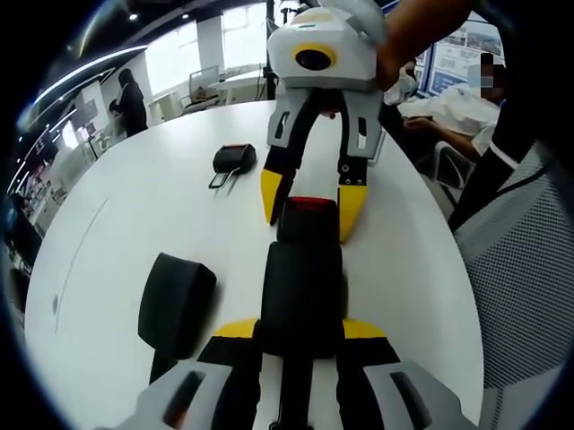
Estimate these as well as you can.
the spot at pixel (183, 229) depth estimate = 18 centimetres
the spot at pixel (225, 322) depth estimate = 12 centimetres
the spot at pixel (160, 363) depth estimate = 9 centimetres
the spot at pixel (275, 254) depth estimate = 12 centimetres
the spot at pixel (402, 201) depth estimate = 20 centimetres
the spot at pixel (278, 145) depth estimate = 16 centimetres
